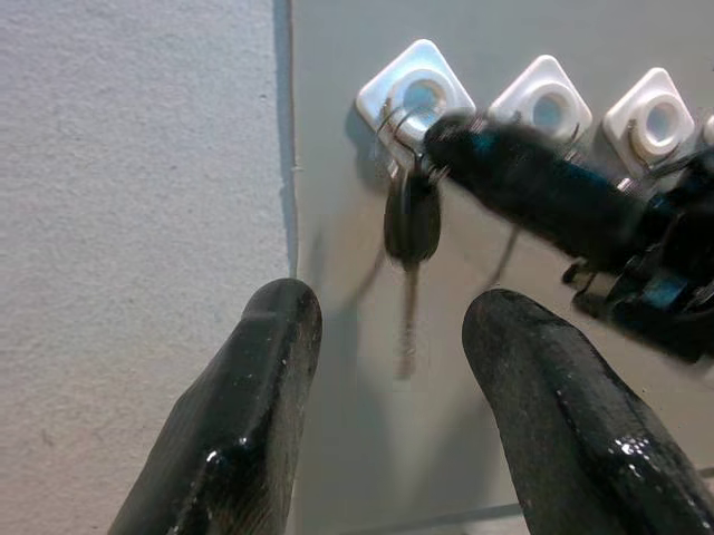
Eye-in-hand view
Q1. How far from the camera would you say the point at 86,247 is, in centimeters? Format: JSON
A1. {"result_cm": 17.1}

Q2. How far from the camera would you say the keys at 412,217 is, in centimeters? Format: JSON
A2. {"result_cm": 16.4}

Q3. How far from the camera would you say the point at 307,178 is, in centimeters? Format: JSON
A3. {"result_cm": 18.5}

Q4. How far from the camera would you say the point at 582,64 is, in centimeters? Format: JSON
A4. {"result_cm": 20.5}

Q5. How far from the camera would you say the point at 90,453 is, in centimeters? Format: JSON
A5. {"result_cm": 18.5}

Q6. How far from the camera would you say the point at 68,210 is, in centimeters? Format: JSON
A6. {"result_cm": 16.8}

